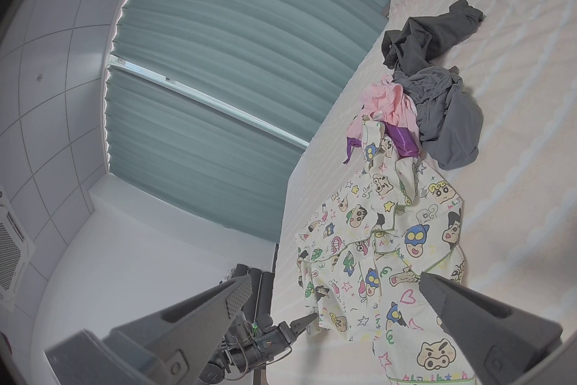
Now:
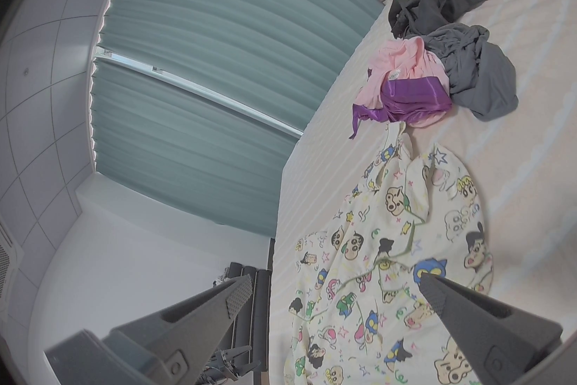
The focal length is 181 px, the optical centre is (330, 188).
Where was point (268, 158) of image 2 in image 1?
[275, 167]
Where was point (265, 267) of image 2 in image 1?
[269, 270]
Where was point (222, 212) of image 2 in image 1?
[230, 215]
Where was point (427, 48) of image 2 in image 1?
[406, 93]
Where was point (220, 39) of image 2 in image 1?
[230, 53]
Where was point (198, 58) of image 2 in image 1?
[209, 71]
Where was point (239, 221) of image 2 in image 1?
[246, 225]
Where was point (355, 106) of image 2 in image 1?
[348, 138]
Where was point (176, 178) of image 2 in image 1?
[187, 183]
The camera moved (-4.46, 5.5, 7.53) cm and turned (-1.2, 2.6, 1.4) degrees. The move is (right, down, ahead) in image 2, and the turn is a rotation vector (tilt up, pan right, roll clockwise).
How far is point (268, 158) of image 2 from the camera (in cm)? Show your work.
In image 1: (275, 167)
Lens distortion: small
Without the rotation = (275, 167) rotated by (1.2, -2.6, -1.4) degrees = (265, 164)
Parallax in y = 164 - 158 = 6 px, too small to triangulate
Estimated depth: about 177.6 cm
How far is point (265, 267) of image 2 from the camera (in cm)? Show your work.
In image 1: (269, 270)
Lens distortion: too large to triangulate
Estimated depth: about 219.4 cm
